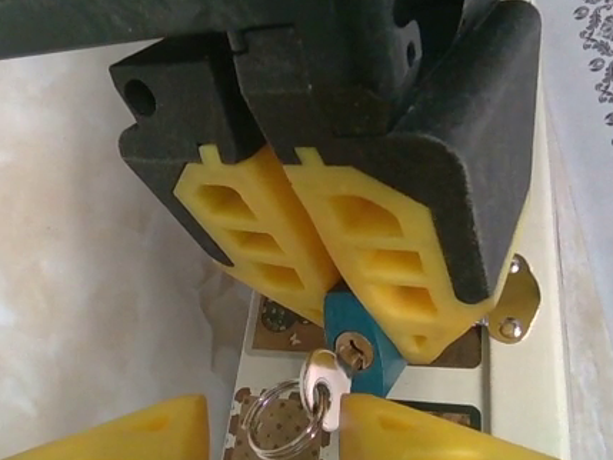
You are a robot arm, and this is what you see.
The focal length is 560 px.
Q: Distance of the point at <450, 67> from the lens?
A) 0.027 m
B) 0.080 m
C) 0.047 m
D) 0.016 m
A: B) 0.080 m
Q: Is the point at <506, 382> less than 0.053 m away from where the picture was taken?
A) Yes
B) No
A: B) No
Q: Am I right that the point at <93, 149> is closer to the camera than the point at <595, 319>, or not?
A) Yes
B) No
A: A) Yes
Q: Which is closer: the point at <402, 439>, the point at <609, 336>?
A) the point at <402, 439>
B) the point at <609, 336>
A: A) the point at <402, 439>
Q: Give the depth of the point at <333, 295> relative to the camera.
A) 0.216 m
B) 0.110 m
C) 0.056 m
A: B) 0.110 m
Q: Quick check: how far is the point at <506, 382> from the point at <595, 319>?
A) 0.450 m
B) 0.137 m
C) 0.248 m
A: A) 0.450 m
